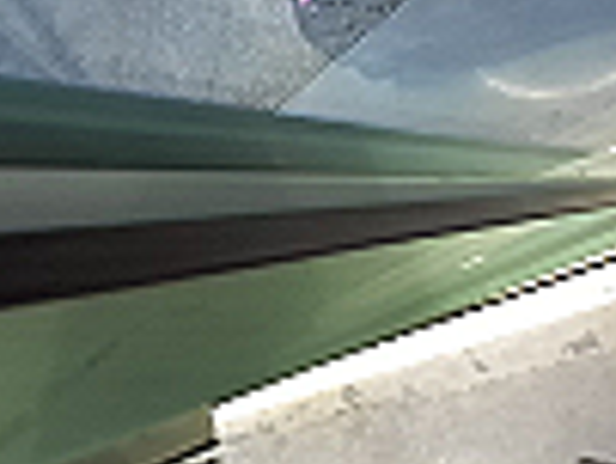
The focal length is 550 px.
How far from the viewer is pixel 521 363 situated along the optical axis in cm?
103.0

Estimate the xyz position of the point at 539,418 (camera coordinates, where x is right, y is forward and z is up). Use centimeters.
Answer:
(42.8, 101.5, -34.4)

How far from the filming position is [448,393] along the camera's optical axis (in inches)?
45.01

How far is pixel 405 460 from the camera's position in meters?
1.232

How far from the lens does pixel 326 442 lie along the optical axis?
139.0cm

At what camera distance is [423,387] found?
1.185 metres

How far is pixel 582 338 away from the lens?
3.127 feet

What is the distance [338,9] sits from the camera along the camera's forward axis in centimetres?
97.0

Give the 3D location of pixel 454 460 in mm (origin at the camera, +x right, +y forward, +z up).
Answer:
(303, 1145, -474)

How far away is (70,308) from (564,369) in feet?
3.287

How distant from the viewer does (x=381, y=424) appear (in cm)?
126.9

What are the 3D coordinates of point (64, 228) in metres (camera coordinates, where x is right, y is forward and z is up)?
(-0.066, 0.152, 0.001)

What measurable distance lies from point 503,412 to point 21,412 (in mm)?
1026

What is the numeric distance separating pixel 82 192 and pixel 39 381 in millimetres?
73

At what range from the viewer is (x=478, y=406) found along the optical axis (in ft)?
3.608
